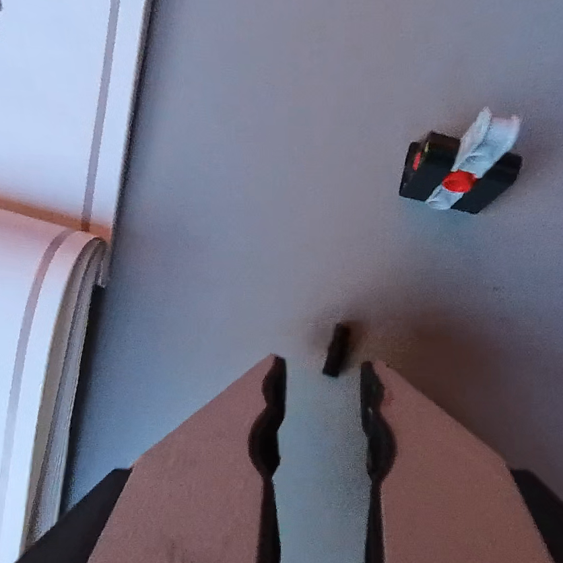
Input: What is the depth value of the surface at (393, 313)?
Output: 165mm
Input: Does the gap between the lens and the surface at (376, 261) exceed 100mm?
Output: yep
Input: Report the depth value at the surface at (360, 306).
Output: 165mm
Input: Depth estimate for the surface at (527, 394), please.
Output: 161mm
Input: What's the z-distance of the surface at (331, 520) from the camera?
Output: 154mm
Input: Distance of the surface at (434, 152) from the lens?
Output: 142mm
